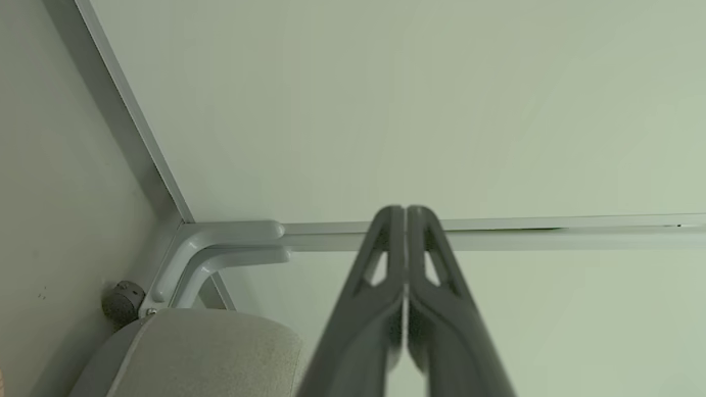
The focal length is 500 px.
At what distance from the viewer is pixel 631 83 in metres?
0.639

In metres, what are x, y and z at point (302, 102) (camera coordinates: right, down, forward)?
(-0.070, -0.137, 0.720)

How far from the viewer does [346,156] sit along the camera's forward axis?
77.8 cm

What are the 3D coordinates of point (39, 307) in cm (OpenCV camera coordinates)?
(-40.1, 14.0, 66.2)

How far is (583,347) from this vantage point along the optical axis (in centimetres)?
103.4

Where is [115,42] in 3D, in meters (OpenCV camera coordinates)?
(-0.314, -0.208, 0.683)

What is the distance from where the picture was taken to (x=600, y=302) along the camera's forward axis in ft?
3.055

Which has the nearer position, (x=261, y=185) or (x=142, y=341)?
(x=142, y=341)

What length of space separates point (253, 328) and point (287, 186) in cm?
24.3

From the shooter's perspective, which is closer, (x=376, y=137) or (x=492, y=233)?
(x=376, y=137)

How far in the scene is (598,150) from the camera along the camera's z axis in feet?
2.361

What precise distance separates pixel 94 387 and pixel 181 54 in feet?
1.449

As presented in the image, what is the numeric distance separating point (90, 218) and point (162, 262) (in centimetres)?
14.4

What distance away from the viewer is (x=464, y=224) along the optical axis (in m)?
0.849

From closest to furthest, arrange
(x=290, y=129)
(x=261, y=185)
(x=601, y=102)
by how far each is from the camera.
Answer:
(x=601, y=102)
(x=290, y=129)
(x=261, y=185)

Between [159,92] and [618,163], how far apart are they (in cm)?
68.2

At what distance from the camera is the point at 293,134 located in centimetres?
75.8

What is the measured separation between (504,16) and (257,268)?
2.118ft

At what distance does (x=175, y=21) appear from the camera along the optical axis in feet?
2.149

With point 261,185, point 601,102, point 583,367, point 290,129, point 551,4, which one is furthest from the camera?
point 583,367

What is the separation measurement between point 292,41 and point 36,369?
53.2 centimetres

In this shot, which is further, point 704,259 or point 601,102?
point 704,259

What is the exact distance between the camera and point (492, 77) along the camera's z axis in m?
0.661
